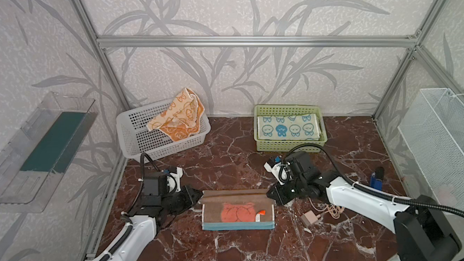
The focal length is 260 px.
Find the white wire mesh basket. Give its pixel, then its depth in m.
(454, 169), 0.807 m
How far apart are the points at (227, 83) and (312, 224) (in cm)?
67.6
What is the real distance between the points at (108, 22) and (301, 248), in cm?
104.2
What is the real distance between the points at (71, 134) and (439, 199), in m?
1.045
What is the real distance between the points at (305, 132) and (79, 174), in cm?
88.2
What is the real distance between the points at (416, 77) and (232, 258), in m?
0.979
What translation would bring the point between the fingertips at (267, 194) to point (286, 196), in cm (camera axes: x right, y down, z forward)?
5.0, -1.4, -9.5
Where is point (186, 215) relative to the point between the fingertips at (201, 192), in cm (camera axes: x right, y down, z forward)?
-6.2, 9.2, 5.1
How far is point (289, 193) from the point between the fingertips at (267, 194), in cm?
12.5
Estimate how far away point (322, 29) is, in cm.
96.7
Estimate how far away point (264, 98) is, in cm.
122.8
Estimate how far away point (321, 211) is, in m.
0.933
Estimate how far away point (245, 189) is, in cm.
100.2
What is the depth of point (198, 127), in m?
1.166
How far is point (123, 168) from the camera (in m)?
1.070
